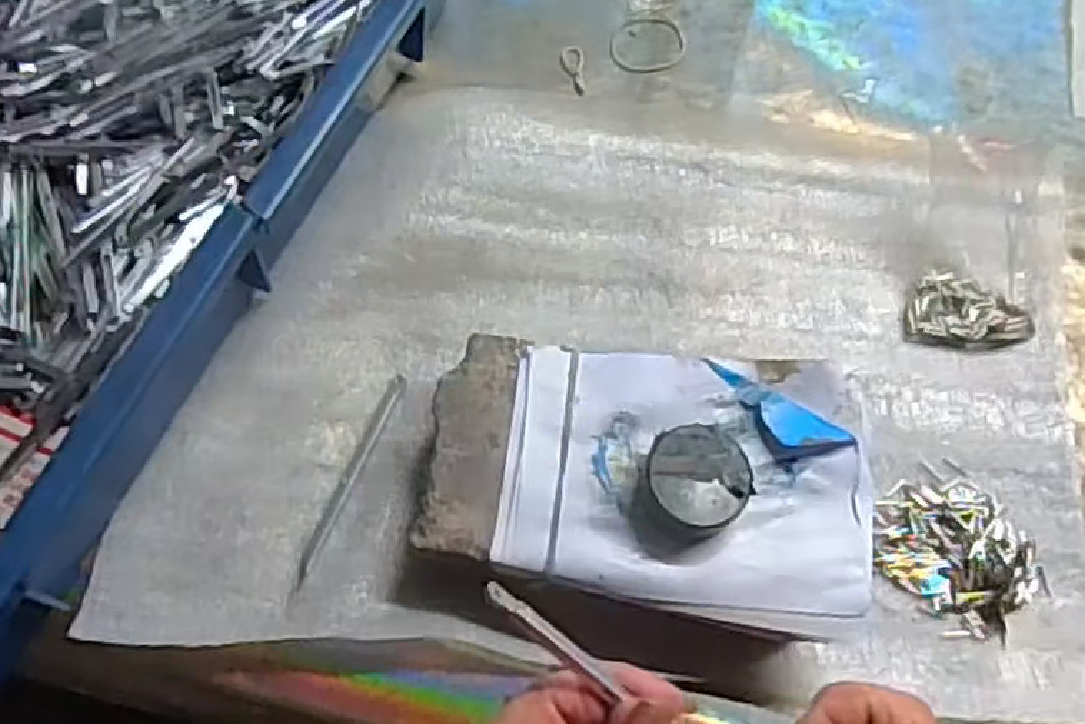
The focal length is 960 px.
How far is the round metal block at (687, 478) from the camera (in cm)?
35.4
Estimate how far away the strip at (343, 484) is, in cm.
40.2
